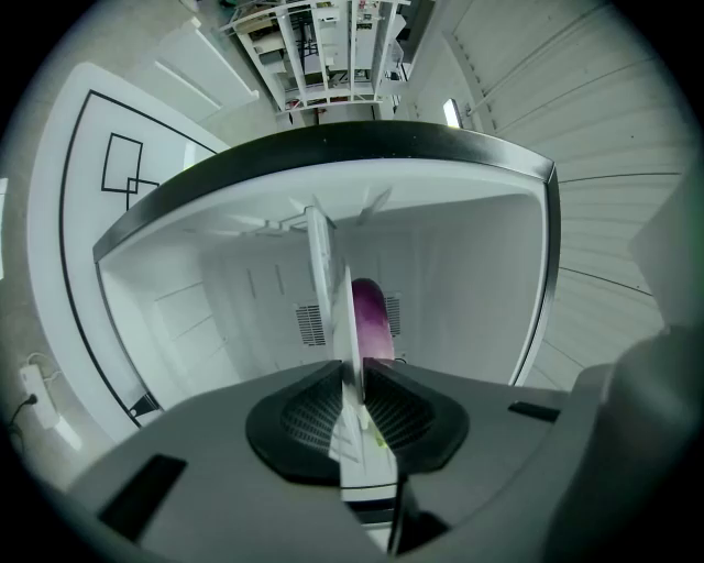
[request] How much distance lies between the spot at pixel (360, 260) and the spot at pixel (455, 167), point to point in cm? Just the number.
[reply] 20.8
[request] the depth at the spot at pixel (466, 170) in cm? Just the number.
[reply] 7.0
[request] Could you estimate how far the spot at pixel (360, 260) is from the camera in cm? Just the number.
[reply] 27.1
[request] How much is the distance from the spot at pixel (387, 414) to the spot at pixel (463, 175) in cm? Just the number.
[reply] 13.6
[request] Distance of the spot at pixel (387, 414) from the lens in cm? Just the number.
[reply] 7.4
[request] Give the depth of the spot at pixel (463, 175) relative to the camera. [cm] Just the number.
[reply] 7.3
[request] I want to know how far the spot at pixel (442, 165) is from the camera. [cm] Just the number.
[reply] 6.9
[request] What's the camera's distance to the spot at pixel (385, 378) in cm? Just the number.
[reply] 7.8
